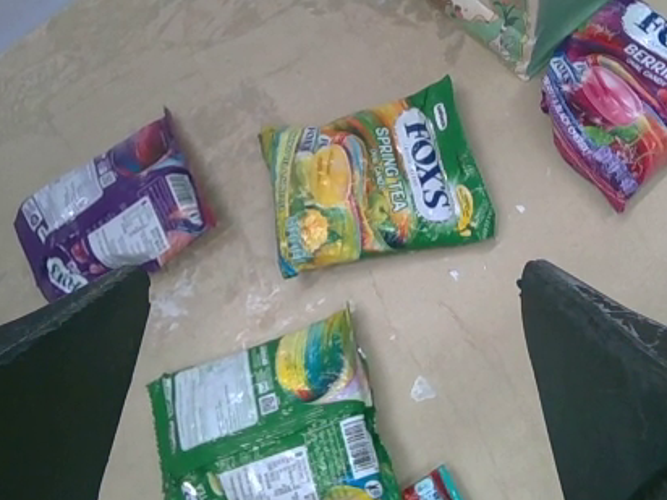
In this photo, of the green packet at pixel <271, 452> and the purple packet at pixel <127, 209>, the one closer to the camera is the green packet.
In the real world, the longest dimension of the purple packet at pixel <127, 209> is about 152 mm.
